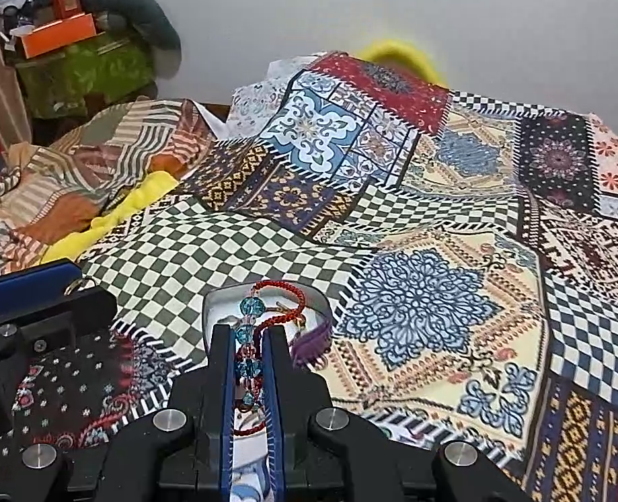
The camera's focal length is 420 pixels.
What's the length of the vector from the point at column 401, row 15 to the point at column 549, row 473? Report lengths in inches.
Roughly 53.6 inches.
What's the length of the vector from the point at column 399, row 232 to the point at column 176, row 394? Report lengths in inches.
Roughly 15.2 inches.
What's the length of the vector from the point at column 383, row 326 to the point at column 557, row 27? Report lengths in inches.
Roughly 50.2 inches.
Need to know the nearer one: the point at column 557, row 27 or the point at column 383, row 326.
The point at column 383, row 326.
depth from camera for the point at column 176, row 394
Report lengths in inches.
Roughly 3.4 inches.
